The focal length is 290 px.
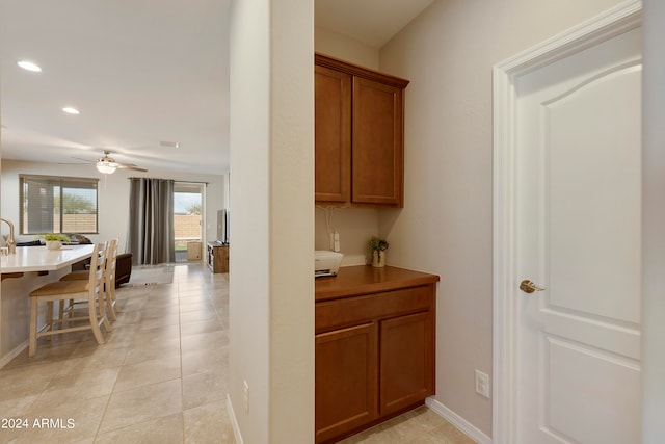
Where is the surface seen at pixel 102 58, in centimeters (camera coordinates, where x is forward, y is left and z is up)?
(250, 199, 141)

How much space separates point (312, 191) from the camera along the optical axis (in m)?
1.08

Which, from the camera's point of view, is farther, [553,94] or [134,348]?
[134,348]

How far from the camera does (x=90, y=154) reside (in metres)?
5.86

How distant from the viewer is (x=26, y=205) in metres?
6.66

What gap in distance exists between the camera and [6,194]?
651 centimetres

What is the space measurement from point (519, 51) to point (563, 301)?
126 cm

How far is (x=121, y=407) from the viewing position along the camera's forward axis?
75.9 inches

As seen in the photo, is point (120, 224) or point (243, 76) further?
point (120, 224)

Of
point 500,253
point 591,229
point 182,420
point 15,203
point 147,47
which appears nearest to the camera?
point 591,229

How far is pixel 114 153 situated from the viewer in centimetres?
579

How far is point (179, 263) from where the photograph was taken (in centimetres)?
808

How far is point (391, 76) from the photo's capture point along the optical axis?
2.03 m

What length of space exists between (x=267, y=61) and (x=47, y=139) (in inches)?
238

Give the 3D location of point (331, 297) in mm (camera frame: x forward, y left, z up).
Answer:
(1505, 3, -394)

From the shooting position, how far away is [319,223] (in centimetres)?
215

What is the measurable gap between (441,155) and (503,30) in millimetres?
709

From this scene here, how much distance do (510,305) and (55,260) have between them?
3.77m

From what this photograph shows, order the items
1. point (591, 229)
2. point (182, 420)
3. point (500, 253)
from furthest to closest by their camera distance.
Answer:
point (182, 420)
point (500, 253)
point (591, 229)

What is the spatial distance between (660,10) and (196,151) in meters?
6.27

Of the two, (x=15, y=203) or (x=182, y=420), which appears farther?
(x=15, y=203)

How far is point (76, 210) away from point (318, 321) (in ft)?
27.6

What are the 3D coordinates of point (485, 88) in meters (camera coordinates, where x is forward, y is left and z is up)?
(1.63, -0.86, 0.75)
